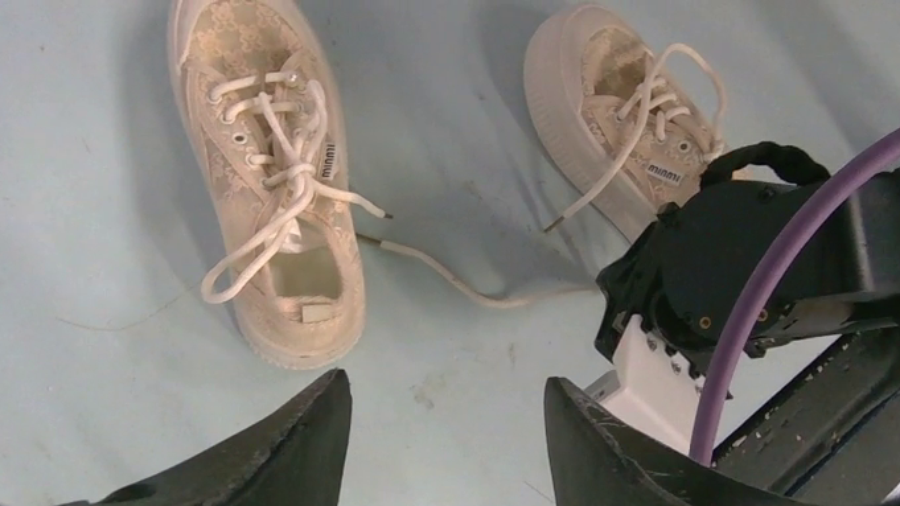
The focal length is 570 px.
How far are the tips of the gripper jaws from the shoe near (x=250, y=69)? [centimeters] roughly 27.9 cm
